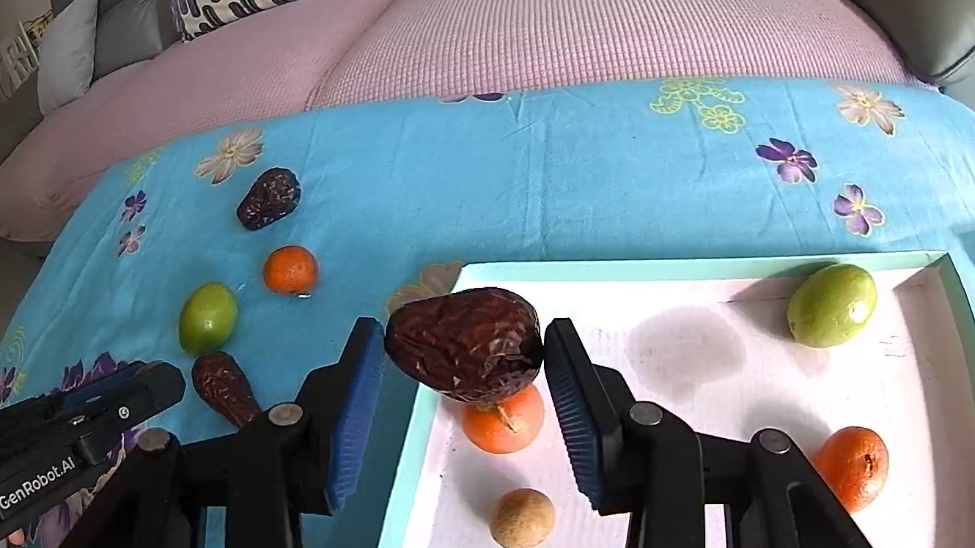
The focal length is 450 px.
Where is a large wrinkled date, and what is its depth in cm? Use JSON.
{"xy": [465, 358], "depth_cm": 11.5}
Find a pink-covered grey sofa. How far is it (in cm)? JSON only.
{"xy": [608, 19], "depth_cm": 42.4}
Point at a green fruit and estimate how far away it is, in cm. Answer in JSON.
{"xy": [833, 305], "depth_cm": 14.8}
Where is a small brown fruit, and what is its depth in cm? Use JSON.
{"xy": [521, 519], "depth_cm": 14.0}
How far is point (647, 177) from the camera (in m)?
0.270
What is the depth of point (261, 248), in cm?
31.7
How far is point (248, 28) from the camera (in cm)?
73.1
